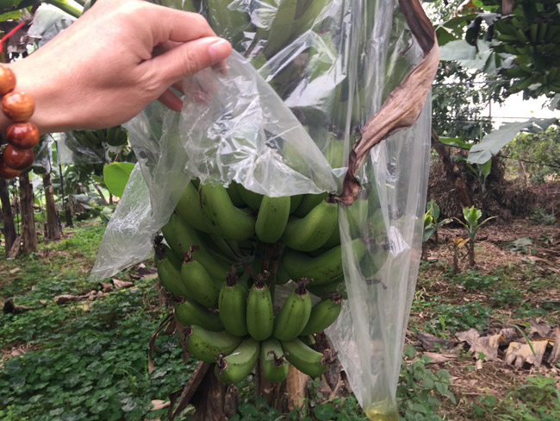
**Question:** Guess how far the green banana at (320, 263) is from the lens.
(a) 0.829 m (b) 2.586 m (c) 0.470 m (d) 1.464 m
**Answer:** a

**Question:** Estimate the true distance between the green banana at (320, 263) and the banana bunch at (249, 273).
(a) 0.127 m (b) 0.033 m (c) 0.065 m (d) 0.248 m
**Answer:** a

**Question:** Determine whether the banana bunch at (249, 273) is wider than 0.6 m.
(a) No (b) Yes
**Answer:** a

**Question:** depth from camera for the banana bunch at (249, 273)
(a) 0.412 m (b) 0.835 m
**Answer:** b

